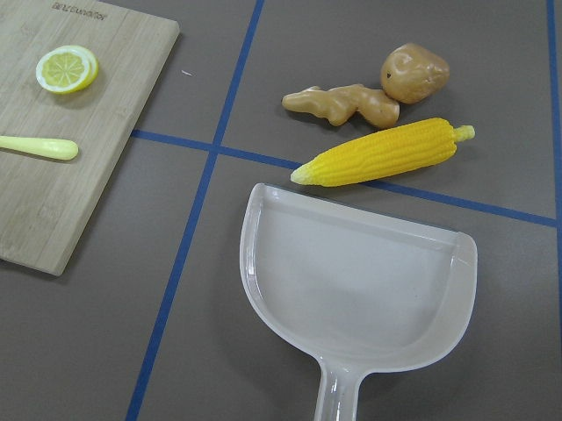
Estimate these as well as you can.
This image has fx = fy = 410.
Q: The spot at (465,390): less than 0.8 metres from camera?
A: Yes
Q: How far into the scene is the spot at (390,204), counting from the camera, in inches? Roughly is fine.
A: ~18 inches
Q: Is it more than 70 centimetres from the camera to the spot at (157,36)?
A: No
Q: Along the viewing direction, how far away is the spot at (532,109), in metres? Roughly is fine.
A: ~0.50 metres
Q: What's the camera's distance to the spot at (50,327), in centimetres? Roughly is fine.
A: ~39 centimetres
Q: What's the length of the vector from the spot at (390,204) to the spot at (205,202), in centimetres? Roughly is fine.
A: ~20 centimetres
